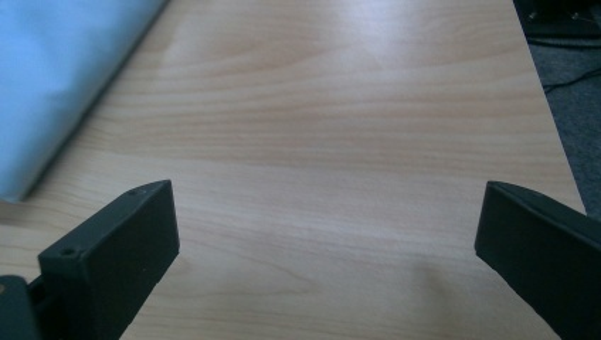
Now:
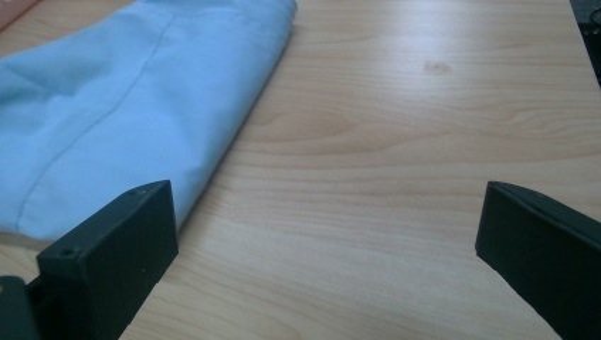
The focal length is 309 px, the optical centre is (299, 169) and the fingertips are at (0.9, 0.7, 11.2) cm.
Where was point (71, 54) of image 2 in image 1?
out of view
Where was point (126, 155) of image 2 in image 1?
out of view
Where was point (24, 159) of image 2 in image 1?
out of view
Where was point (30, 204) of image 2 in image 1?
out of view
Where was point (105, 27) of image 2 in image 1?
out of view
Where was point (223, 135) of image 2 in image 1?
[100, 59]
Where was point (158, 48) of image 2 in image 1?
out of view
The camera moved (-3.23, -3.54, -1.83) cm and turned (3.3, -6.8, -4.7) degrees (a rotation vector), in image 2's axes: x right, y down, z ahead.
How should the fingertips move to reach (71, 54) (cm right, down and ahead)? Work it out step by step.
Same point in image 1: out of view, so can't triangulate
Depth by eye ≈ 22.2 cm
Right of the camera ≈ -16.6 cm
Down from the camera ≈ -8.4 cm
Offset = (right, down, depth) - fingertips = (-16.6, -8.4, 22.2) - (0.9, 0.7, 11.2) = (-17.5, -9.1, 11.0) cm
Would closing now pinch that exact spot? no
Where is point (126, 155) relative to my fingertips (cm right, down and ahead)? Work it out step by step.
Same point in image 1: out of view, so can't triangulate
Depth by eye ≈ 18.2 cm
Right of the camera = (x - centre x) * depth / focal length = (126 - 299) * 18.2 / 309 = -10.2 cm
Down from the camera = (y - centre y) * depth / focal length = (155 - 169) * 18.2 / 309 = -0.8 cm
Offset = (right, down, depth) - fingertips = (-10.2, -0.8, 18.2) - (0.9, 0.7, 11.2) = (-11.1, -1.5, 7.0) cm
Would closing now pinch that exact spot? no
